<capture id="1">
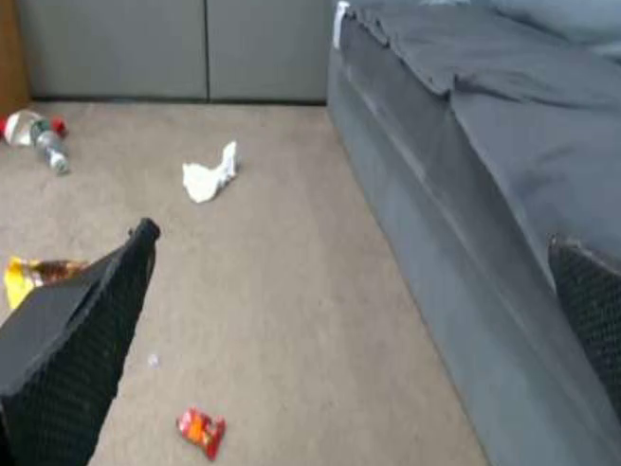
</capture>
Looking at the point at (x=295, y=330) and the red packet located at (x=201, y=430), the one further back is the point at (x=295, y=330).
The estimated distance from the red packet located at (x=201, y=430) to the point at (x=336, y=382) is 19 centimetres.
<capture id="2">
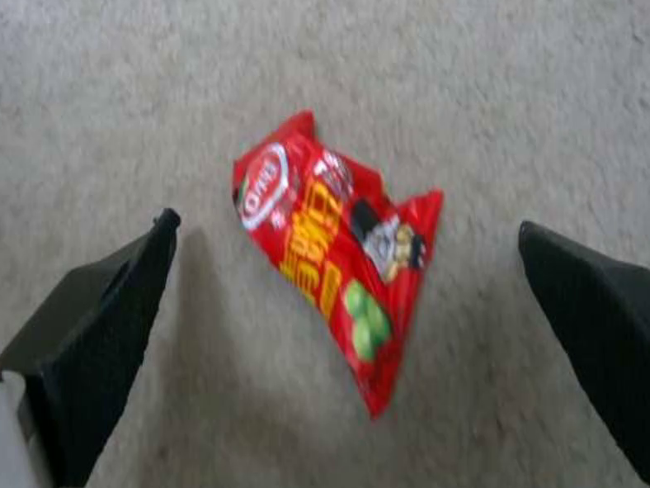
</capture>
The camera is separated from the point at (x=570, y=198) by 13 centimetres.
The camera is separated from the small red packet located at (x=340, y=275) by 11 centimetres.
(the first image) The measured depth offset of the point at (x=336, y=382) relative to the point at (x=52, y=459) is 56 centimetres.
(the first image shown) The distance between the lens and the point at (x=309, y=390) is 63 centimetres.
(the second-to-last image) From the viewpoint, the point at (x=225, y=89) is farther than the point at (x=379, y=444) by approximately 98 centimetres.
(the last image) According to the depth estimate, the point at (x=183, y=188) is 13 centimetres from the camera.
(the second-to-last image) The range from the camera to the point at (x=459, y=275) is 60 centimetres.
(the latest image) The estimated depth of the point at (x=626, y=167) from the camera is 13 centimetres.
